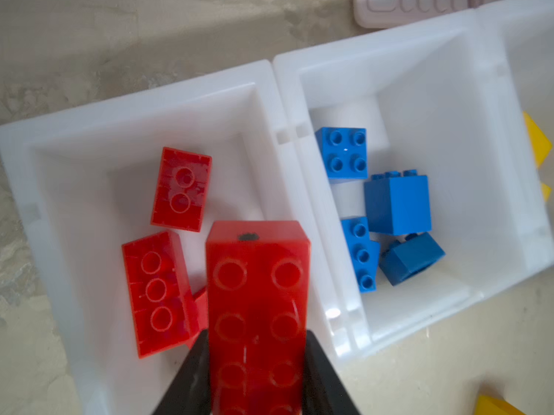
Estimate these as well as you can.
Operator: Guess how far the long red brick near (257, 296) is from the lens. (Unit: cm) Answer in JSON.
Robot: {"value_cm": 7.8}
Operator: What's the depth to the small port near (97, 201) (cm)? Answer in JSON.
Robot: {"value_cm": null}
